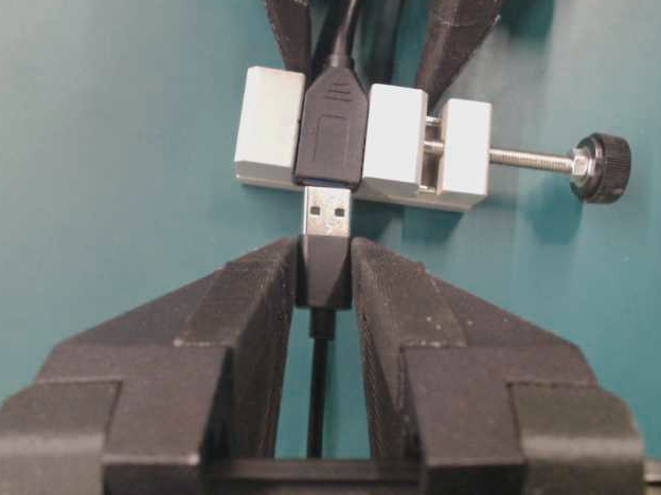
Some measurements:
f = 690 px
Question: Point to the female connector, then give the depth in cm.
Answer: column 331, row 134, 16.5 centimeters

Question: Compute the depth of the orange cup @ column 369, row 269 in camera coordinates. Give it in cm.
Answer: I can't tell, because I don't see any orange cup.

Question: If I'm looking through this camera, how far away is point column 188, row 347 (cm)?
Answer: 8.6 centimeters

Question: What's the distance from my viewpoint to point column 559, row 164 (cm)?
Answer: 17.3 centimeters

